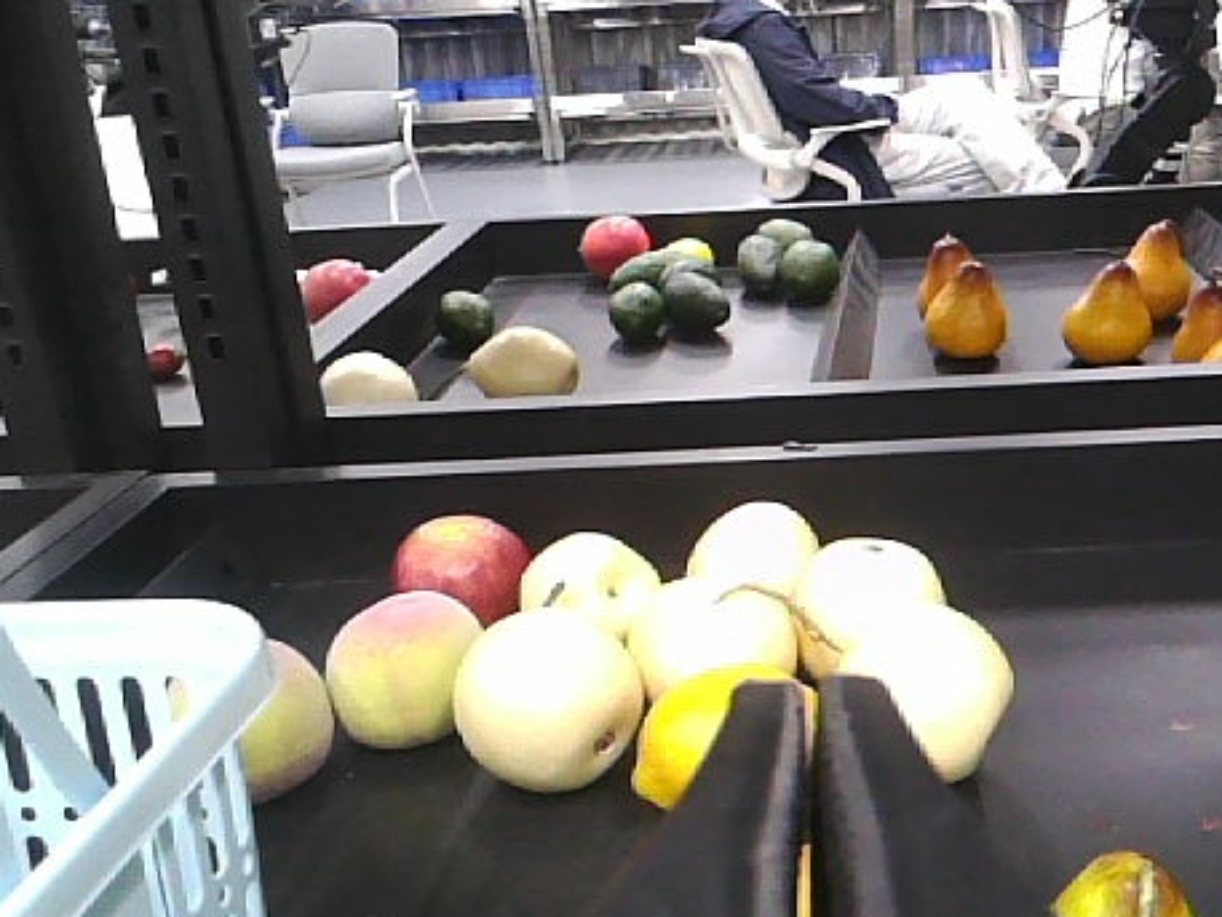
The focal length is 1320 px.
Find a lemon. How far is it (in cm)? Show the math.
Position in the image: (683, 725)
Edges: (634, 786), (749, 663)
Size in pixels = √((749 − 634)² + (786 − 663)²) = 168 px
Physical size ≈ 7.3 cm
Distance = focal length × physical size ÷ size in pixels = 1320 × 7.3 ÷ 168 = 57.4 cm
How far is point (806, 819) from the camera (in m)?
0.102
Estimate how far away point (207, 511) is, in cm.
83.7
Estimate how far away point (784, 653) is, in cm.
64.0
